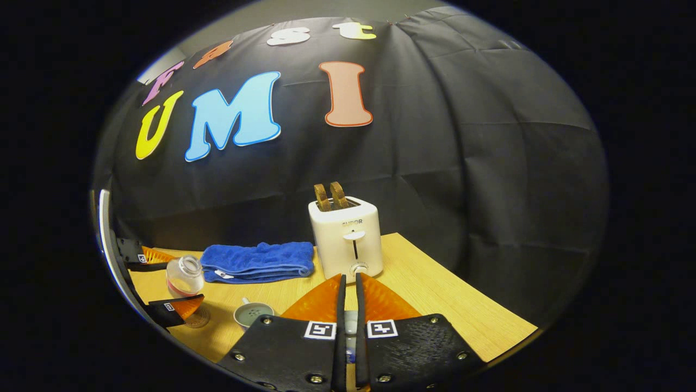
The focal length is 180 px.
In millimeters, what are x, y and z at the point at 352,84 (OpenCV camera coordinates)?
(16, -456, 470)

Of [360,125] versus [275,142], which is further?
[360,125]

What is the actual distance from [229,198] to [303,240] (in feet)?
0.904

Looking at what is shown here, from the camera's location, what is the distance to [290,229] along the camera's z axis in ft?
1.642

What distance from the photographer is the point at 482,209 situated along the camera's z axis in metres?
0.375

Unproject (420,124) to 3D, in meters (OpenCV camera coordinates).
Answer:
(0.240, -0.287, 0.486)

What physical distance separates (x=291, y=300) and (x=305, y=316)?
260 millimetres

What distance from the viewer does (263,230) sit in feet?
1.574

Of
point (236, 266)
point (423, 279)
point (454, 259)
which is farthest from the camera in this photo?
point (454, 259)

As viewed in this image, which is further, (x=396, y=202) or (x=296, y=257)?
(x=396, y=202)

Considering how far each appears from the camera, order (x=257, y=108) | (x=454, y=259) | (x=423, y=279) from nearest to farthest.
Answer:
(x=423, y=279)
(x=257, y=108)
(x=454, y=259)

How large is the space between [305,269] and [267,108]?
51.0 cm

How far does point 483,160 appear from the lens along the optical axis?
0.356 metres

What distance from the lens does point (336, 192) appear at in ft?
1.201

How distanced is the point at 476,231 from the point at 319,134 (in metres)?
0.565

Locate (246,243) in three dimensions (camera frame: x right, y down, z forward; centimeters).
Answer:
(-32.6, 15.2, 47.3)

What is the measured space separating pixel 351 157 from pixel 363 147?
0.182 ft

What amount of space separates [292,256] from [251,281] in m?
0.131

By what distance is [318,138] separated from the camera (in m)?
0.475

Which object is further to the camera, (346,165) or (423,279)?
(346,165)

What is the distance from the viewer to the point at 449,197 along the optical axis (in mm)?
473

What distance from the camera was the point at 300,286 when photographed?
1.023ft

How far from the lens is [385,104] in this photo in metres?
0.509
